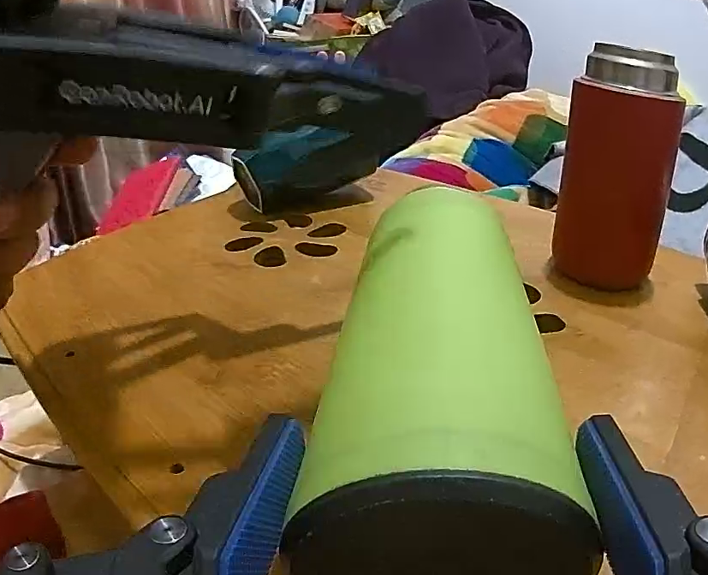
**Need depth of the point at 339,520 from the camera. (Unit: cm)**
8.8

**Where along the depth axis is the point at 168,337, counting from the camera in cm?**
23.7

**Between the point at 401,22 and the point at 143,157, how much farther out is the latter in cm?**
76.5

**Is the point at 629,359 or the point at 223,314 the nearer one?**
point at 629,359

